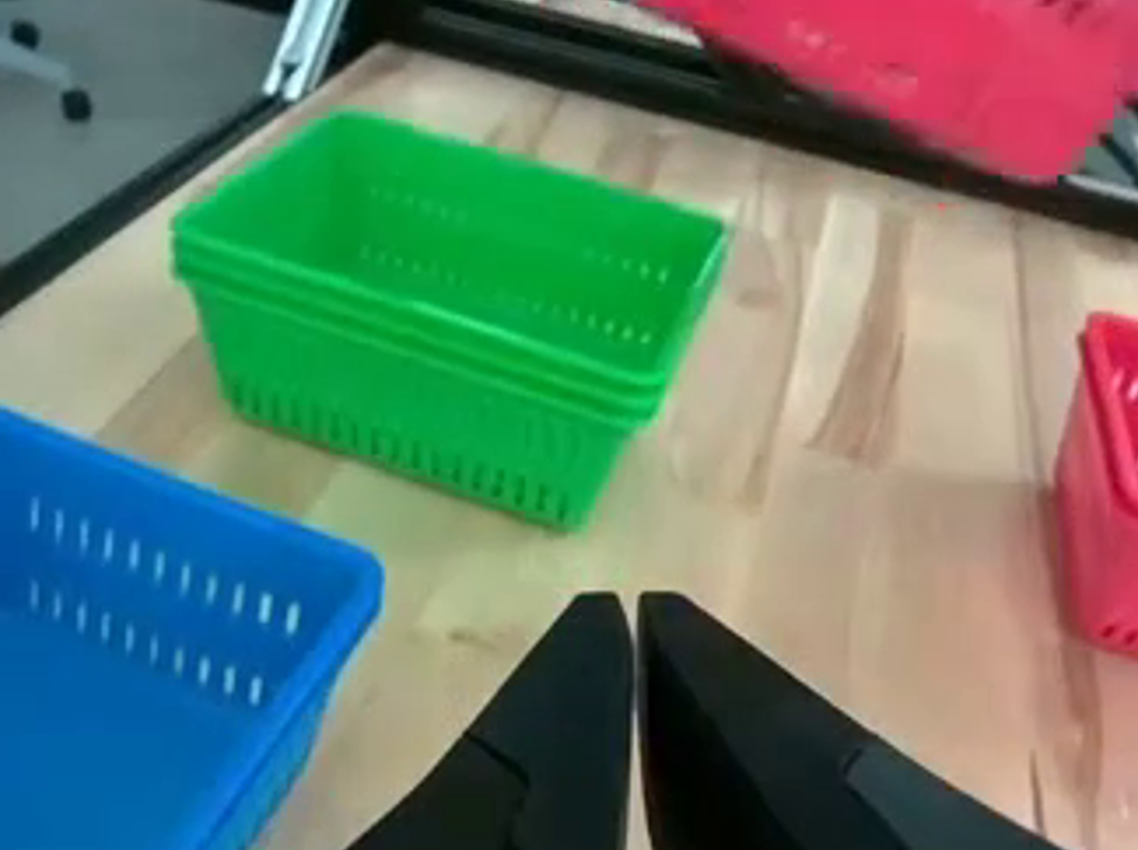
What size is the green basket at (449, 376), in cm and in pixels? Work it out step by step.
Physical size ≈ 15.3 cm
Edges: (182, 215), (665, 383)
Apparent size = √((665 − 182)² + (383 − 215)²) = 511 px
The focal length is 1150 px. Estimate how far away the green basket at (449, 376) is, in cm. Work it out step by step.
Depth = focal length × physical size ÷ apparent size = 1150 × 15.3 ÷ 511 = 34.4 cm
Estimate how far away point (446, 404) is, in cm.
33.8
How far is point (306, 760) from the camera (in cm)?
27.3
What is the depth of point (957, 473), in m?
0.424
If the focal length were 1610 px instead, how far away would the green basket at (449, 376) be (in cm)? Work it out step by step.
Depth = focal length × physical size ÷ apparent size = 1610 × 15.3 ÷ 511 = 48.2 cm
